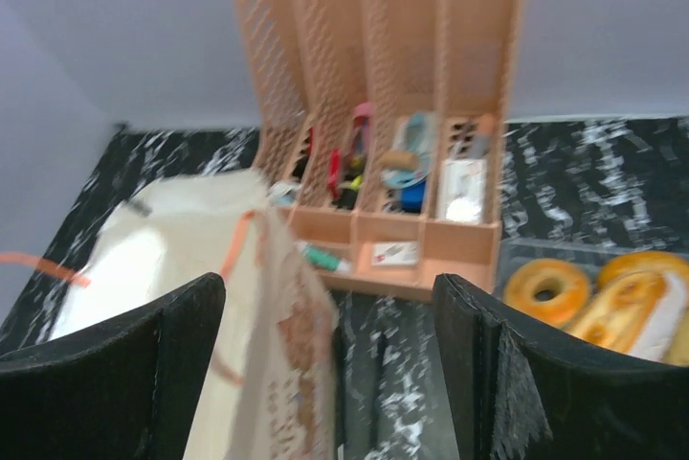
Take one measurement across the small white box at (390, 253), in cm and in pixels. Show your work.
Actual span ≈ 5.5 cm
Endpoints: (372, 253), (417, 253)
Span in the image = 417 − 372 = 45 px
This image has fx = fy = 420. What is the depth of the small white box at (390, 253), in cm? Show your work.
Distance = focal length × actual span / span in the image = 420 × 5.5 / 45 = 51.3 cm
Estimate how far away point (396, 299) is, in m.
0.52
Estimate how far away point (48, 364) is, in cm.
6.7
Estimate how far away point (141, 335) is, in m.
0.09
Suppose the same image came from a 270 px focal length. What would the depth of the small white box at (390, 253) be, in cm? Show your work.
Distance = focal length × actual span / span in the image = 270 × 5.5 / 45 = 33.0 cm
